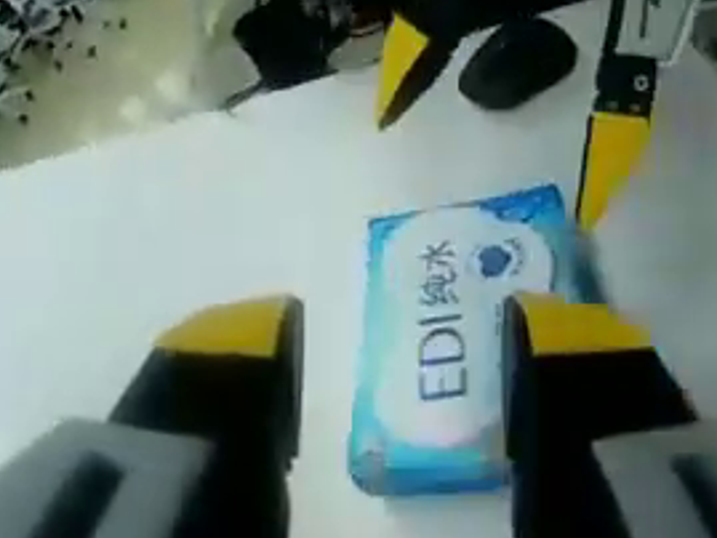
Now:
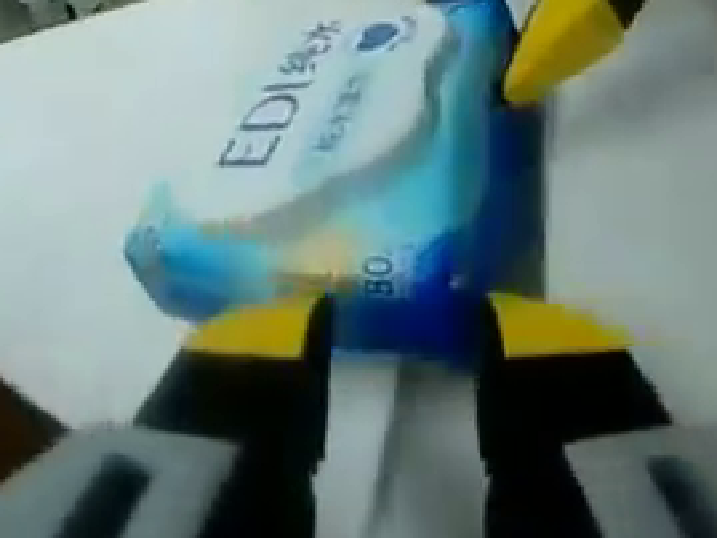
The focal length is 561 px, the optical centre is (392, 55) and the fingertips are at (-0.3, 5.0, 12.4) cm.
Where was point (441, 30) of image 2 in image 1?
[543, 249]
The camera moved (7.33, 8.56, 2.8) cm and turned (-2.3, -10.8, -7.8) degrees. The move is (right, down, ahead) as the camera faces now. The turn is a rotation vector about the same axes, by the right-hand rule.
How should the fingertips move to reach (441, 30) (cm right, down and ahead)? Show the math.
In image 1: (543, 249)
Lens distortion: large, but it has little effect on this depth
Corrected for the turn = (543, 249) rotated by (2.3, 10.8, 7.8) degrees = (632, 263)
Parallax in y = 263 - 30 = 233 px
Pixels from centre = 263 - 55 = 208 px
Depth = (focal length * move down - pixels from centre * move ahead) / parallax = (561 * 8.56 - 208 * 2.8) / 233 = (4802.16 - 582.4) / 233 = 4219.76 / 233 = 18.1 cm
Right of the camera = (x - centre x) * depth / focal length = (441 - 392) * 18.1 / 561 = 1.6 cm
Down from the camera = (y - centre y) * depth / focal length = (30 - 55) * 18.1 / 561 = -0.8 cm
Offset = (right, down, depth) - fingertips = (1.6, -0.8, 18.1) - (-0.3, 5.0, 12.4) = (1.9, -5.8, 5.7) cm
Between the fingers? no
